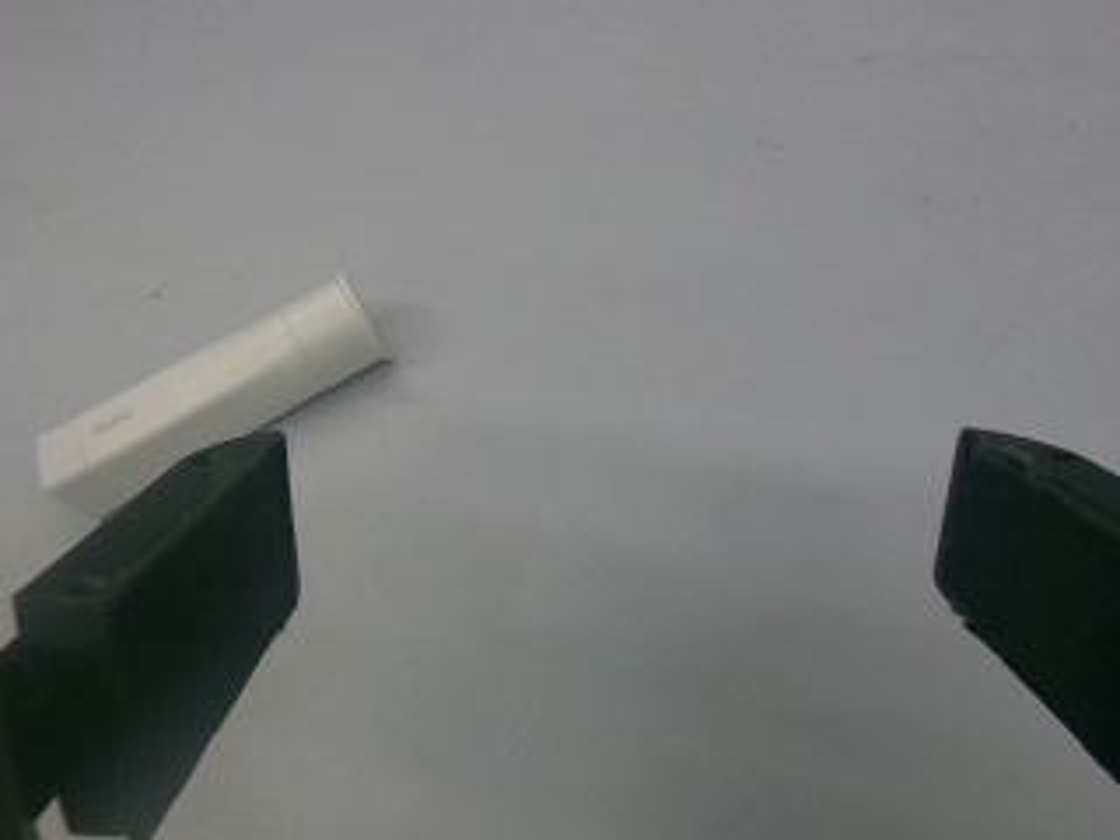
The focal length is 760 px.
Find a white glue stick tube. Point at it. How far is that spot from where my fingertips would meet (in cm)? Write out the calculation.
Where the fingertips would meet: at (605, 463), depth ≈ 11.2 cm
White glue stick tube: at (313, 344), depth ≈ 18.9 cm
Forward = object depth − fingertip depth = 18.9 − 11.2 = 7.7 cm
Right of the fingertips ≈ -6.6 cm
Down from the fingertips ≈ -2.5 cm
Distance = √(forward² + right² + down²) = √(7.7² + (-6.6)² + (-2.5)²) = 10.4 cm
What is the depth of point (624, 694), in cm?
15.1
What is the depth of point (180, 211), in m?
0.262
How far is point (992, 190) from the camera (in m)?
0.206
